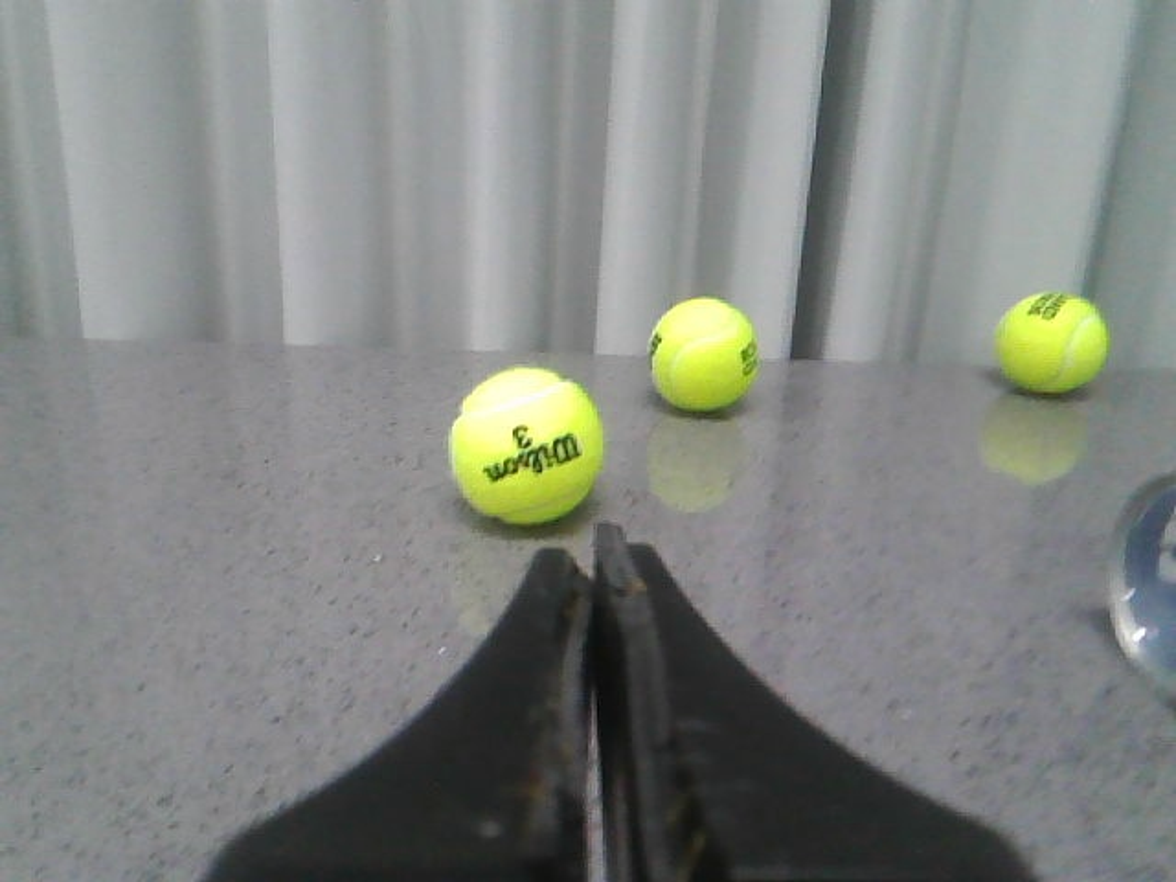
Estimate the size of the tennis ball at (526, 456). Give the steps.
Actual size: about 6.6 cm
Endpoints: (526, 368), (526, 522)
Apparent size = 522 - 368 = 154 px
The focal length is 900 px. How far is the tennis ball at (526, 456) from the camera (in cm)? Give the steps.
Distance = focal length * actual size / apparent size = 900 * 6.6 / 154 = 38.6 cm
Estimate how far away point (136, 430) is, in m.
0.496
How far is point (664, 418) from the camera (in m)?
0.547
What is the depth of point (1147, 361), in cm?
71.0
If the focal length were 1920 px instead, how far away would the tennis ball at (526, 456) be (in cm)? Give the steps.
Distance = focal length * actual size / apparent size = 1920 * 6.6 / 154 = 82.3 cm
